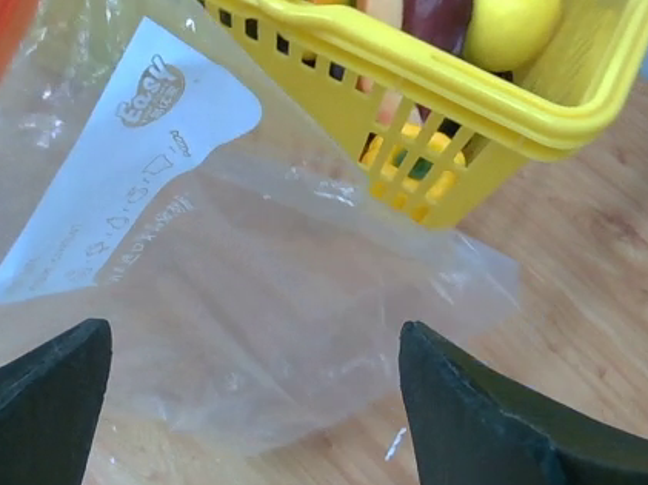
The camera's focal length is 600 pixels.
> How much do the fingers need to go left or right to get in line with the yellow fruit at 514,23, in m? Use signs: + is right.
0.175
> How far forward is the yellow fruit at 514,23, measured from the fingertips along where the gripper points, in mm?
321
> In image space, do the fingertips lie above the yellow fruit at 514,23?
no
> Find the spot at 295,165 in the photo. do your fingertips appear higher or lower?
lower
